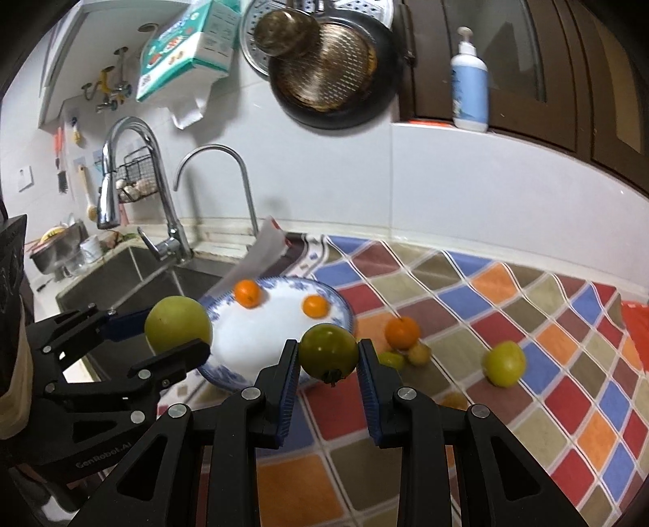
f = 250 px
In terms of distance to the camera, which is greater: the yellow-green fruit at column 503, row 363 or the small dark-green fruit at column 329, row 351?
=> Farther: the yellow-green fruit
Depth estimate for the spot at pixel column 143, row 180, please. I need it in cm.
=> Close to 55.4 cm.
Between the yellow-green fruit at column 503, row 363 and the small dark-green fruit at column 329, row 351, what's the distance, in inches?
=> ~8.5 in
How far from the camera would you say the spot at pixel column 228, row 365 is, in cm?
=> About 27.1 cm from the camera.
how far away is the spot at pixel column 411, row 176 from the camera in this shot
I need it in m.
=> The depth is 0.371 m.
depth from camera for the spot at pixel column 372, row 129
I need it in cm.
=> Roughly 35.0 cm from the viewpoint.
